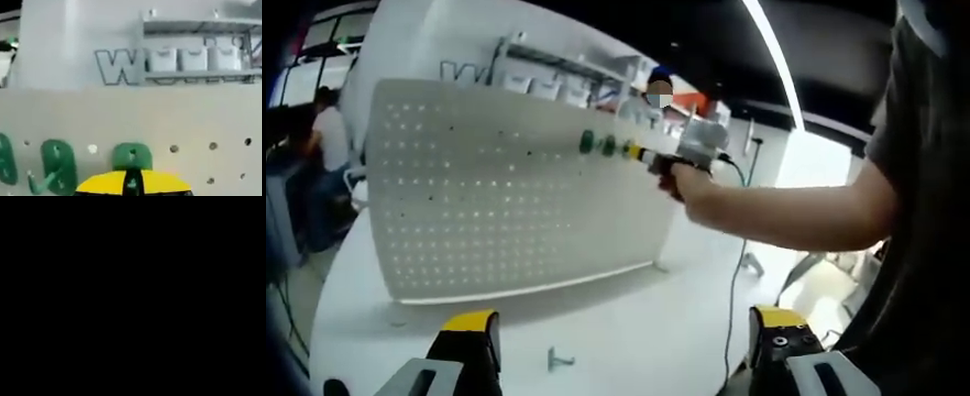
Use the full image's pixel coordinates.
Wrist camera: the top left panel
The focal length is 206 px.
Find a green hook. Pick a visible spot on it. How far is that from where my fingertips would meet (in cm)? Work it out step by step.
Where the fingertips would meet: at (149, 158), depth ≈ 12.8 cm
Green hook: at (131, 156), depth ≈ 12.1 cm
Forward = object depth − fingertip depth = 12.1 − 12.8 = -0.7 cm
Right of the fingertips ≈ -1.2 cm
Down from the fingertips ≈ -0.4 cm
Distance = √(forward² + right² + down²) = √((-0.7)² + (-1.2)² + (-0.4)²) = 1.4 cm
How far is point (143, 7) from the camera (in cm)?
269.6
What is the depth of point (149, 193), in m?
0.079
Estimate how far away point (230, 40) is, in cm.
260.3
